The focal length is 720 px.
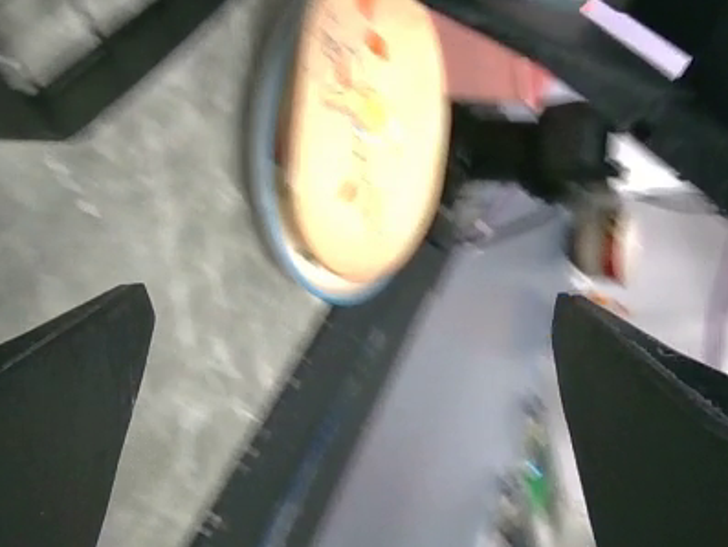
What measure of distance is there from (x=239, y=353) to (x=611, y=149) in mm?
340

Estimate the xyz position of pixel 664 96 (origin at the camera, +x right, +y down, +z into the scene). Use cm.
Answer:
(8.8, -5.2, 20.4)

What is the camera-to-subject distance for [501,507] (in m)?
0.927

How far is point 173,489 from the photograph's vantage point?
0.387 metres

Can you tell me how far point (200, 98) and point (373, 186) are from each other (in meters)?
0.160

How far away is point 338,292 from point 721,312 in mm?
810

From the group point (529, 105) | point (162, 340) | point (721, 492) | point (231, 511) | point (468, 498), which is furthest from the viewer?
point (468, 498)

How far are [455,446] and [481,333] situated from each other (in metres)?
0.123

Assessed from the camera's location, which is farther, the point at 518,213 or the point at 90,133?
the point at 518,213

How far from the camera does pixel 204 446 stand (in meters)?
0.404

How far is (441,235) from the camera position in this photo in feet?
2.103

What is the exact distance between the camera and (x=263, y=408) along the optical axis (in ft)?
1.471

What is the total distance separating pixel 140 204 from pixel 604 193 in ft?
1.270

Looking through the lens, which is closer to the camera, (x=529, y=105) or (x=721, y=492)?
(x=721, y=492)

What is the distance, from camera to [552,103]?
0.589 m

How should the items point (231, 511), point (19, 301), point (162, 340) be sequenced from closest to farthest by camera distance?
point (19, 301), point (162, 340), point (231, 511)

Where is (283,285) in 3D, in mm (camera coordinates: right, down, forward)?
(-50, 7, 451)

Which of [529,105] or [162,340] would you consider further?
[529,105]

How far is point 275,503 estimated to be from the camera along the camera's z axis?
471mm

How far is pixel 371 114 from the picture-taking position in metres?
0.479

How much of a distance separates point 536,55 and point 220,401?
0.918 ft

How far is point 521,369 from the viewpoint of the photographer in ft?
3.094

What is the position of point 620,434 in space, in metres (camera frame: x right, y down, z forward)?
(0.039, 0.024, 0.109)
